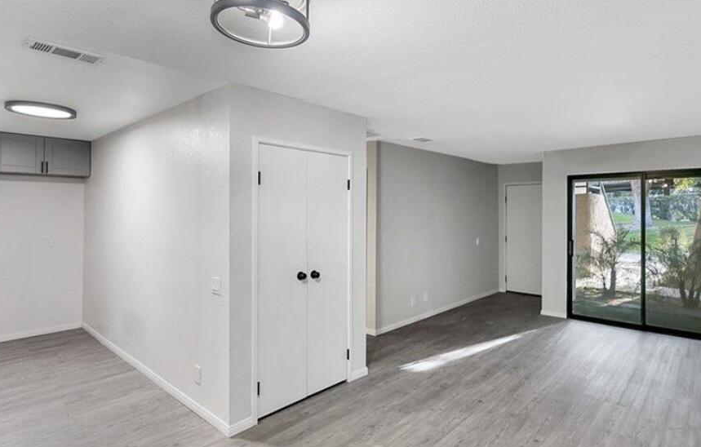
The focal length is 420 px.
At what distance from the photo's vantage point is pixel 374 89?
2917 mm

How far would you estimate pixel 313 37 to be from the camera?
2.05m

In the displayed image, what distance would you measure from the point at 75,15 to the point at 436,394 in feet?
11.3

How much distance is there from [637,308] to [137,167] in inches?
235

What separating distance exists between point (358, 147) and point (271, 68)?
4.57ft

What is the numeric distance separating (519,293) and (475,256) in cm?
126

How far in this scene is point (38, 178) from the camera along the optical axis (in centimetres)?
527

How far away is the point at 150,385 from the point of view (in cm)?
383

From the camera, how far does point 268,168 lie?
122 inches

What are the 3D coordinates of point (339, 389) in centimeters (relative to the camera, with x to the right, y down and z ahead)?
(-8, 139, 365)

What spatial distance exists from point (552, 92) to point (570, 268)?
139 inches

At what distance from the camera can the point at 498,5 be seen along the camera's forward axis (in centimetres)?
166

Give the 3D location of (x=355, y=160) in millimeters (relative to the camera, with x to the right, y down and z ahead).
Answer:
(54, -583, 3761)

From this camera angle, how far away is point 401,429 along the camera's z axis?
298 cm

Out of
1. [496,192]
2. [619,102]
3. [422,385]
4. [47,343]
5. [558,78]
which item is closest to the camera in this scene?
[558,78]

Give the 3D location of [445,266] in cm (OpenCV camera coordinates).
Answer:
(144, 63, 625)

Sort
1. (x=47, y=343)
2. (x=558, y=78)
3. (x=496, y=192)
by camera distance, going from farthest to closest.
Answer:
1. (x=496, y=192)
2. (x=47, y=343)
3. (x=558, y=78)

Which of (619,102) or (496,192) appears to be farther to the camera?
(496,192)

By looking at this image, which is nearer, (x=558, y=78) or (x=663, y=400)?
(x=558, y=78)

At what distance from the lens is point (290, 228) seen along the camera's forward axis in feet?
10.7

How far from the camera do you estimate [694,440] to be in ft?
9.00

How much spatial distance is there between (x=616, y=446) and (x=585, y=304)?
10.6 ft

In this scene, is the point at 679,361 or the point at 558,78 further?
the point at 679,361
